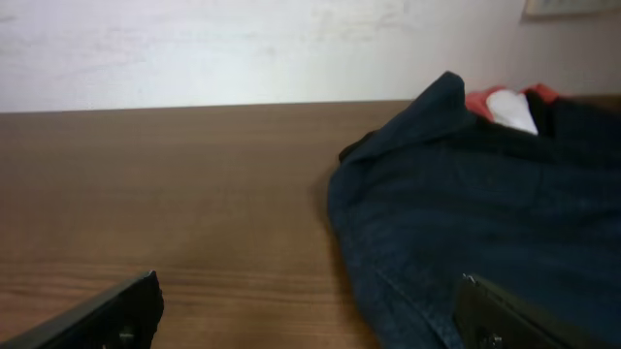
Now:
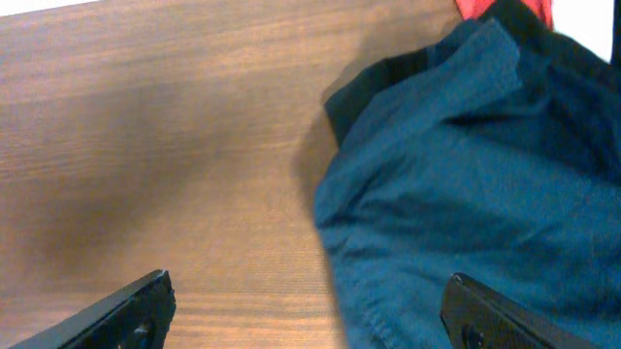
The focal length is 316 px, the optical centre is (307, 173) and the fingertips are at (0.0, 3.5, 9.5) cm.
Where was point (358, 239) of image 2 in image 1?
[365, 212]
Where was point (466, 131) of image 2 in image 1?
[444, 145]
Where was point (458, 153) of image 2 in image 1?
[441, 158]
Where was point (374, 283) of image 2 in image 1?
[378, 242]
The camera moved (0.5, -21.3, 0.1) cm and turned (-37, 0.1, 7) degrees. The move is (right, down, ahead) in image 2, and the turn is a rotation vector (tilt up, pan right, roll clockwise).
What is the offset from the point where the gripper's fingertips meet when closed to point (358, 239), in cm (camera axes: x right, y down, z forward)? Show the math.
Match in image 1: (365, 212)
Lens distortion: small
Corrected for the turn = (365, 212) rotated by (37, -0.1, -7) degrees = (364, -18)
Parallax in y = -18 - 239 = -257 px
Pixels from centre = -18 - 173 = -191 px
Depth = (focal length × move down - pixels from centre × move ahead) / parallax = (316 × (-21.3) - (-191) × 0.1) / (-257) = (-6730.8 - (-19.1)) / (-257) = -6711.7 / (-257) = 26.1 cm
Right of the camera = (x - centre x) × depth / focal length = (358 - 307) × 26.1 / 316 = 4.2 cm
Down from the camera = (y - centre y) × depth / focal length = (239 - 173) × 26.1 / 316 = 5.5 cm
From the fingertips = (right, down, depth) - fingertips = (4.2, 5.5, 26.1) - (0.0, 3.5, 9.5) = (4.2, 2.0, 16.6) cm
Is that point where the fingertips would close? no
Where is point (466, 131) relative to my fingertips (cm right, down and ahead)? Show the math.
Match in image 1: (444, 145)
Lens distortion: small
Corrected for the turn = (444, 145) rotated by (37, -0.1, -7) degrees = (472, -139)
Parallax in y = -139 - 131 = -270 px
Pixels from centre = -139 - 173 = -312 px
Depth = (focal length × move down - pixels from centre × move ahead) / parallax = (316 × (-21.3) - (-312) × 0.1) / (-270) = (-6730.8 - (-31.2)) / (-270) = -6699.6 / (-270) = 24.8 cm
Right of the camera = (x - centre x) × depth / focal length = (466 - 307) × 24.8 / 316 = 12.5 cm
Down from the camera = (y - centre y) × depth / focal length = (131 - 173) × 24.8 / 316 = -3.3 cm
From the fingertips = (right, down, depth) - fingertips = (12.5, -3.3, 24.8) - (0.0, 3.5, 9.5) = (12.5, -6.8, 15.3) cm
Is that point where the fingertips would close? no
